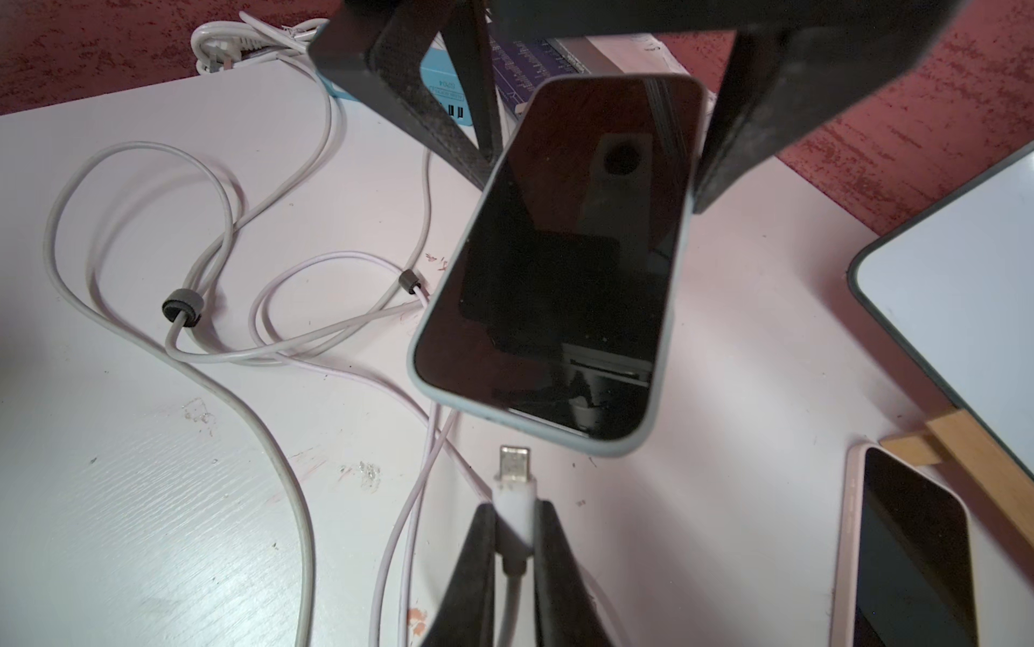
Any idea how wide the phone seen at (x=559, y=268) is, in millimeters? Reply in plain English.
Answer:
The physical width of the phone seen at (x=559, y=268) comes out to 72mm.
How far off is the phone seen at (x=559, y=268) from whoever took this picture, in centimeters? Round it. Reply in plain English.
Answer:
The camera sees the phone seen at (x=559, y=268) at a depth of 11cm.
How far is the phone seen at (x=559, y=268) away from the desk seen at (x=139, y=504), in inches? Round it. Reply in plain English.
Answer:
Between the phone seen at (x=559, y=268) and the desk seen at (x=139, y=504), the distance is 10in.
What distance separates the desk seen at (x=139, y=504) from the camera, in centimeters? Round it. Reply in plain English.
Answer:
The desk seen at (x=139, y=504) sits 19cm from the camera.
